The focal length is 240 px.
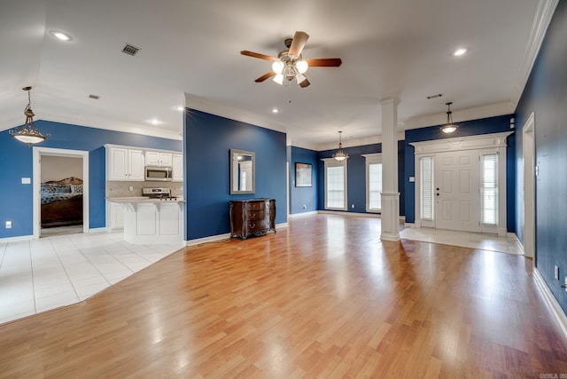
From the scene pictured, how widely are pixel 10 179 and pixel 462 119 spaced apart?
10411 mm

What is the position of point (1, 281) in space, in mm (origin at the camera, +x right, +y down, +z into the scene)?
(-3506, 1145, 2953)

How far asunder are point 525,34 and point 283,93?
3.37 m

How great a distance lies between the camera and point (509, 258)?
372cm

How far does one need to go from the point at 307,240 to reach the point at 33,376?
4258 millimetres

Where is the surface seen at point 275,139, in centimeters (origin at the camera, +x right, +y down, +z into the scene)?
(-21, -138, 659)

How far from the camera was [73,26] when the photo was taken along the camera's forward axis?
2.59m

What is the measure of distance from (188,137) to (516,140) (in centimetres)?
667

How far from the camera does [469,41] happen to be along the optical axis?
9.67 ft

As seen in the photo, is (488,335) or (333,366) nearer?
(333,366)

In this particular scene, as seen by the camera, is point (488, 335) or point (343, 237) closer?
point (488, 335)

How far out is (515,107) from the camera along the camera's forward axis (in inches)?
199

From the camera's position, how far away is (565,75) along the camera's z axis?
1.96 meters

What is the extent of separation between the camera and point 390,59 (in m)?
3.38

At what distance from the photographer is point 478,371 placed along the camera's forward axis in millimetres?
1458

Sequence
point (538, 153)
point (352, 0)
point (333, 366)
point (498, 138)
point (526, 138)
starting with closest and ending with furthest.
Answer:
point (333, 366)
point (352, 0)
point (538, 153)
point (526, 138)
point (498, 138)

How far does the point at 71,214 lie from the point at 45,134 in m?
2.96

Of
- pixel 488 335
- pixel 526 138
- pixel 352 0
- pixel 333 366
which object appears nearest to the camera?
pixel 333 366

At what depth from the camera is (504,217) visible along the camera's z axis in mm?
5367

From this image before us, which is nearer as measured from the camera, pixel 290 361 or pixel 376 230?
pixel 290 361

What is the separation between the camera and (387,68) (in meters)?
3.63

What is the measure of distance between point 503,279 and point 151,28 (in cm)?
511

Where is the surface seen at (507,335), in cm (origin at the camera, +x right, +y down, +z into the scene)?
(171, 112, 181)
